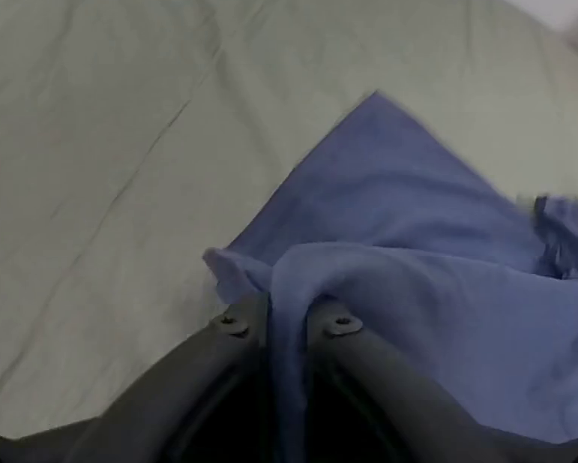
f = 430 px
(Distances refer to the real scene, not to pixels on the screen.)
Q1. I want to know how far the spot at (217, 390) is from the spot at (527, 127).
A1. Estimated: 61.0 centimetres.

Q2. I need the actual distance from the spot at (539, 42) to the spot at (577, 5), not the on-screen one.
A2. About 31.4 centimetres, straight-line.

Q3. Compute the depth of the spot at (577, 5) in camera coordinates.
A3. Around 90.5 centimetres.

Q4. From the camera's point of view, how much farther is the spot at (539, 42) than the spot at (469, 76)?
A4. Roughly 25.4 centimetres.

